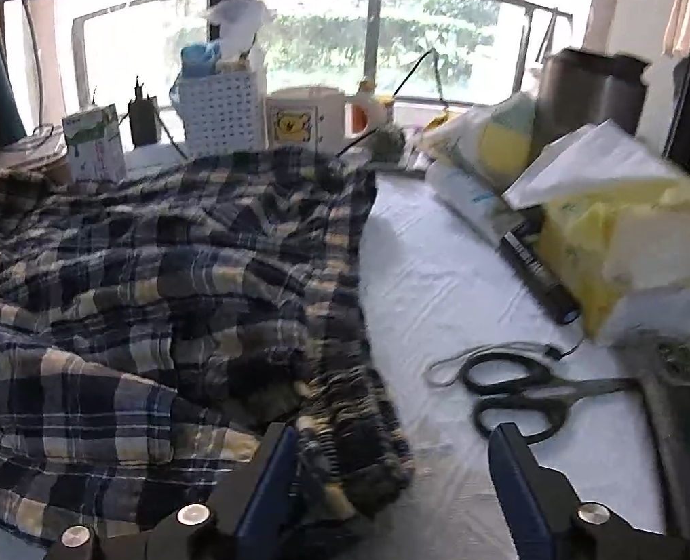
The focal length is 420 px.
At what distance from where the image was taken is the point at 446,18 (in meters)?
1.709

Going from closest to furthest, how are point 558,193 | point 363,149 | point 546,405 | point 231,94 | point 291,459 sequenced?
point 291,459, point 546,405, point 558,193, point 231,94, point 363,149

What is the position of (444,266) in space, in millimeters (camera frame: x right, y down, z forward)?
(70, -10, 291)

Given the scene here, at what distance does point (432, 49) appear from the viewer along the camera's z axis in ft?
5.950

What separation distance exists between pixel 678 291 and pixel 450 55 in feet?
6.649

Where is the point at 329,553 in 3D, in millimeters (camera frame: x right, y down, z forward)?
(-8, 101, 132)

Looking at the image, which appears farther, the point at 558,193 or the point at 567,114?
the point at 567,114

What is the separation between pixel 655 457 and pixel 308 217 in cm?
26.9

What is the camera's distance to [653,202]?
0.164m

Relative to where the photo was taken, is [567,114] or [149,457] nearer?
[149,457]

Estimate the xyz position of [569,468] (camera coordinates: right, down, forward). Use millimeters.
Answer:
(101, 84, 156)

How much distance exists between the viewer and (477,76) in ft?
6.225

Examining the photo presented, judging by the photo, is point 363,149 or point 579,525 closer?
point 579,525

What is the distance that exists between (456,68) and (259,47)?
1.749m

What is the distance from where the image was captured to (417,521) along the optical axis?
0.143 metres

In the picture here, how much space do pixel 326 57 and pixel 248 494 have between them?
2093 millimetres

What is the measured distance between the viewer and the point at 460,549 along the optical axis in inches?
5.18

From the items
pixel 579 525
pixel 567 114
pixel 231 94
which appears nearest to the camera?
pixel 579 525

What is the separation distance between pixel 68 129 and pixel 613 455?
0.593m

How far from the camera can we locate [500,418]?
7.18 inches

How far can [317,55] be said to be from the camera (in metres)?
1.828

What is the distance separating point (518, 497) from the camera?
0.259 ft

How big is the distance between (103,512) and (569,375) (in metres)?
0.234
